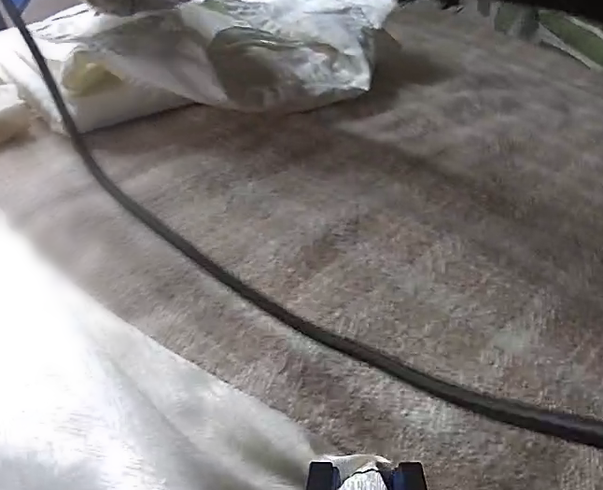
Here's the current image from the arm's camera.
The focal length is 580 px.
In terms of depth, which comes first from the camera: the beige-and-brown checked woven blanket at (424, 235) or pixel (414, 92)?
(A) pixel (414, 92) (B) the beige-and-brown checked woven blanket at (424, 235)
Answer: B
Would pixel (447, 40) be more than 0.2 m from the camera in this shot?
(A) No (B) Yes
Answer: B
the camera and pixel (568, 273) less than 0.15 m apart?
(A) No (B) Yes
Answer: A
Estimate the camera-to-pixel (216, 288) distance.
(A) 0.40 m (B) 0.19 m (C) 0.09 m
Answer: B
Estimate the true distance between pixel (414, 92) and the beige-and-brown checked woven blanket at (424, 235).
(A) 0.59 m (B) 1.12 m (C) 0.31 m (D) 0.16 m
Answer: D
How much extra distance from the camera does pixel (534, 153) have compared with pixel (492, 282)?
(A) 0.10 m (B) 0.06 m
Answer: A
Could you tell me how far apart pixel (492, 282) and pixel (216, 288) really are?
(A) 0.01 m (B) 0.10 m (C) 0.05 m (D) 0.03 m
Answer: B
